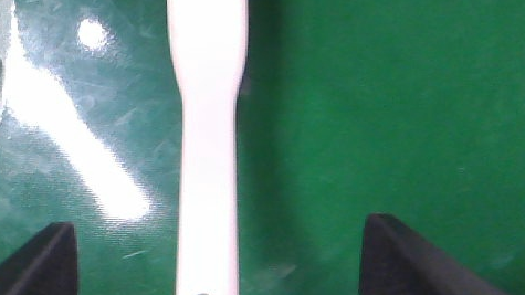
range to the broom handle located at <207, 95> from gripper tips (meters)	0.13
